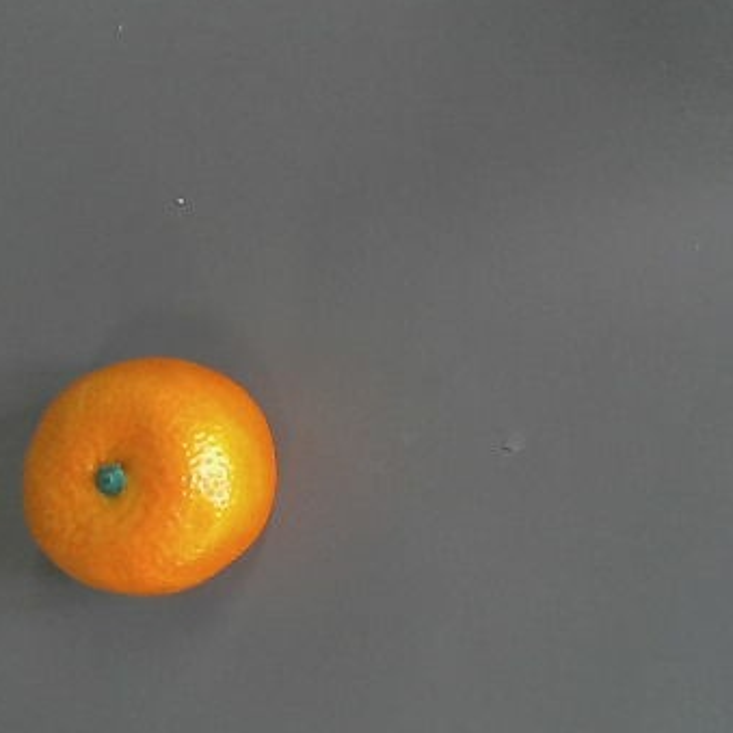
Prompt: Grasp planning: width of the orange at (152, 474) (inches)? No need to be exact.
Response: 3 in.

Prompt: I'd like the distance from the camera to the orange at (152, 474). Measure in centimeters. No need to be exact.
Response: 28 cm.

